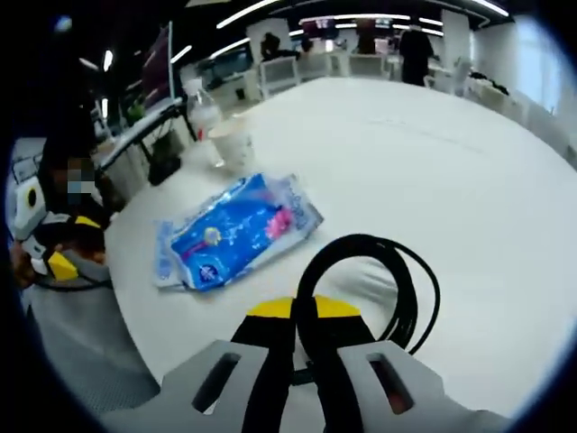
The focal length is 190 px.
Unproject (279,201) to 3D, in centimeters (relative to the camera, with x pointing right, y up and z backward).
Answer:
(-2.0, 1.0, -20.7)

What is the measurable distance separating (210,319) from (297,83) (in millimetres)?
2663

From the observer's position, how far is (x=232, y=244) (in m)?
0.189

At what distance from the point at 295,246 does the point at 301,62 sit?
2.975 meters

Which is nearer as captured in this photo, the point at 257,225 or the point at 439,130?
the point at 257,225

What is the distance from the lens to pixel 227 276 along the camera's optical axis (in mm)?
170

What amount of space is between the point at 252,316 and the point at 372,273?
0.389 ft

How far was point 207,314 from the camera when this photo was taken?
15.4cm

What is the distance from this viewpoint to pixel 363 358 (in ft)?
0.159

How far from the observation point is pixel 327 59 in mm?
2232

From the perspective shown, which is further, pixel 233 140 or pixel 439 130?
pixel 439 130

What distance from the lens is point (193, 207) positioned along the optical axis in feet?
0.892

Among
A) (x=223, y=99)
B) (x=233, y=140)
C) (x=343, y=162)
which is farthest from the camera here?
(x=223, y=99)

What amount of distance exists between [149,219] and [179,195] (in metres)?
0.080

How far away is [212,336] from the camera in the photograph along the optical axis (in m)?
0.138

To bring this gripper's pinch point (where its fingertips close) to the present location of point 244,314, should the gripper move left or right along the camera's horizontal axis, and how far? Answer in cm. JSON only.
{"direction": "left", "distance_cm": 5.9}

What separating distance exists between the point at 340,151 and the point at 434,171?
15.7cm

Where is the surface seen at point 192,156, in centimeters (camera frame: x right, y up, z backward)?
(-26.6, 13.9, -42.1)

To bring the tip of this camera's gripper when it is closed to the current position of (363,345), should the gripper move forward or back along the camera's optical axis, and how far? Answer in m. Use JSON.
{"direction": "back", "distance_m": 0.073}

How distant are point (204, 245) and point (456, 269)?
0.260 metres

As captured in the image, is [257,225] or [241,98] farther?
[241,98]

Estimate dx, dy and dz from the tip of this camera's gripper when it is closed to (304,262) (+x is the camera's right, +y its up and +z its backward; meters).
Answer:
(-0.005, 0.006, -0.050)

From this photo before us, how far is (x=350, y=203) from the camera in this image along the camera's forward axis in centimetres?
21.9

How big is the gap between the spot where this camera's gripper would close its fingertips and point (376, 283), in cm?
6.2

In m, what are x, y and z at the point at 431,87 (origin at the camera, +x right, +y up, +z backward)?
(1.603, 1.473, -1.504)

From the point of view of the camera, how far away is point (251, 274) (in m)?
0.179

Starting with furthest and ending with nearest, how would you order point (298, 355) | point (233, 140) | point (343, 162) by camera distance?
1. point (343, 162)
2. point (233, 140)
3. point (298, 355)
